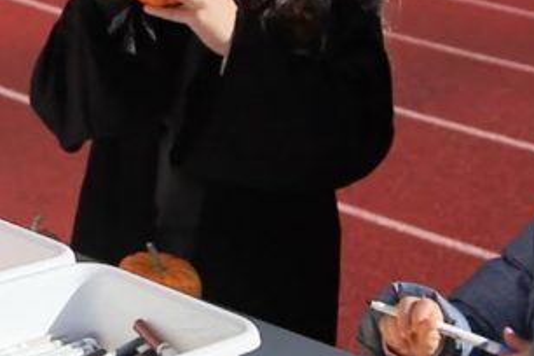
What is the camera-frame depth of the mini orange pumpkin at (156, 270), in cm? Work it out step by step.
Edge pixels: (121, 258), (202, 290)
True size across the line of sight ~ 12.1 cm
Apparent size = sqrt((202 - 121)**2 + (290 - 258)**2) = 87 px
Focal length ~ 1680 px
Depth = focal length * true size / apparent size = 1680 * 12.1 / 87 = 233.7 cm
